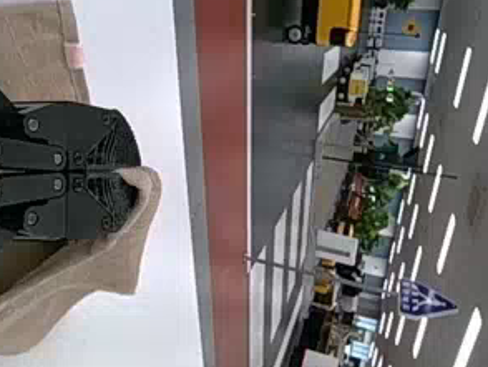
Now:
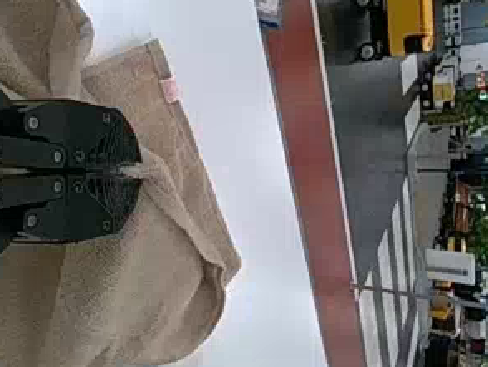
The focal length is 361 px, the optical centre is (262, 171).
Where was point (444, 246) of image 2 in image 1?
[334, 229]
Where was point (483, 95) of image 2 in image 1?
[390, 98]
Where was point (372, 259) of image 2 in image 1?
[268, 235]
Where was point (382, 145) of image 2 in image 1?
[295, 127]
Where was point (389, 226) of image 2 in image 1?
[289, 205]
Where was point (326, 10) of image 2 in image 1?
out of view
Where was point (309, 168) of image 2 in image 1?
[220, 139]
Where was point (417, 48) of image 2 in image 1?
[341, 42]
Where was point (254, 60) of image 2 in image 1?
[161, 8]
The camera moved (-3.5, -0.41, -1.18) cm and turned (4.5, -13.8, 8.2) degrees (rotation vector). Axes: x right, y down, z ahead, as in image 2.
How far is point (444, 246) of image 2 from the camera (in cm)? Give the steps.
Same point in image 1: (334, 229)
Lens distortion: small
Without the rotation = (334, 229) rotated by (-4.5, 13.8, -8.2) degrees = (444, 246)
Disparity in x = 444 − 444 = 0 px, too small to triangulate
Depth ≈ 946.0 cm
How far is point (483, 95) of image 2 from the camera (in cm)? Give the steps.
Same point in image 1: (390, 98)
Lens distortion: small
Without the rotation = (390, 98) rotated by (-4.5, 13.8, -8.2) degrees = (484, 94)
Disparity in x = 484 − 483 = 1 px, too small to triangulate
Depth ≈ 829.6 cm
